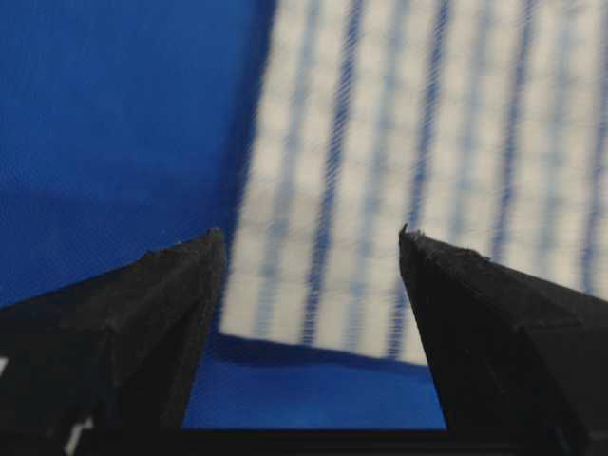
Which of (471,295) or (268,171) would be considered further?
(268,171)

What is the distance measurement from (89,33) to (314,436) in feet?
0.498

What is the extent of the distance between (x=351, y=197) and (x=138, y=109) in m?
0.070

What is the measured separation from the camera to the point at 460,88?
7.47 inches

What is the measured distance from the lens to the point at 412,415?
0.607 feet

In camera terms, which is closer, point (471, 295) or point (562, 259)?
point (471, 295)

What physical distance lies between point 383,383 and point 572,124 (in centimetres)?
10.2

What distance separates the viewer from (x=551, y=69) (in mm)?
193

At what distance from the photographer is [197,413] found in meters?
0.180

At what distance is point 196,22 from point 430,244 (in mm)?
100

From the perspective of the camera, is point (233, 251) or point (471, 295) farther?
point (233, 251)

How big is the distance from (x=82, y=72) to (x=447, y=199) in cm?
11.8

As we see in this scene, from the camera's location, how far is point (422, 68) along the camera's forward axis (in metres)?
0.189

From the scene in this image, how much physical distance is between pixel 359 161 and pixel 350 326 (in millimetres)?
50

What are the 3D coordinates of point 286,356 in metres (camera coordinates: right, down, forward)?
(-0.002, 0.040, 0.183)

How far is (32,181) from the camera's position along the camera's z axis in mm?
177

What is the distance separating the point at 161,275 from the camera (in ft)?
0.362

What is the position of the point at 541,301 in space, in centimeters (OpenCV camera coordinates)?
(4.0, 1.2, 9.6)

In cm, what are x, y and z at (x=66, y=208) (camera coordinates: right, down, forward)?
(-6.7, -0.5, 17.8)

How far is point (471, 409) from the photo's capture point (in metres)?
0.123

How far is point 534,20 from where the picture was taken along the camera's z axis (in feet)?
0.633
